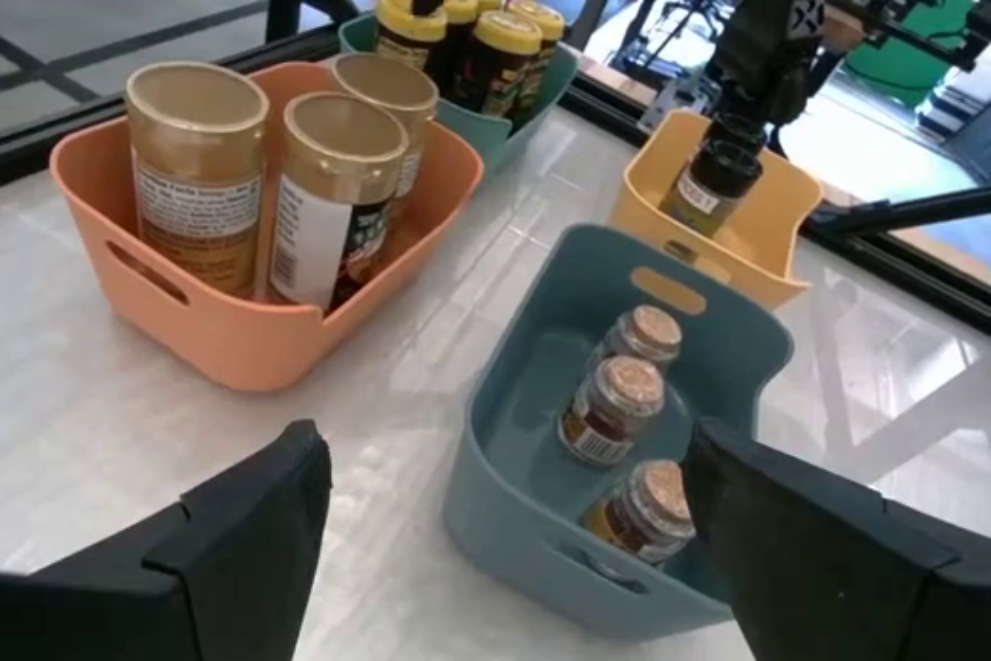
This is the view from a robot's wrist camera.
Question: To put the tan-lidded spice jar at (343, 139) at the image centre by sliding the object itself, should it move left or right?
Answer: right

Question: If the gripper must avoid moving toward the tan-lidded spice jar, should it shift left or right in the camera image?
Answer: right

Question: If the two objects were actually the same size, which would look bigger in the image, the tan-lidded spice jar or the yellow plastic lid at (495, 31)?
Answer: the tan-lidded spice jar

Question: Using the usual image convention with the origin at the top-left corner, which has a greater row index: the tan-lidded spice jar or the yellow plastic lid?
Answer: the tan-lidded spice jar

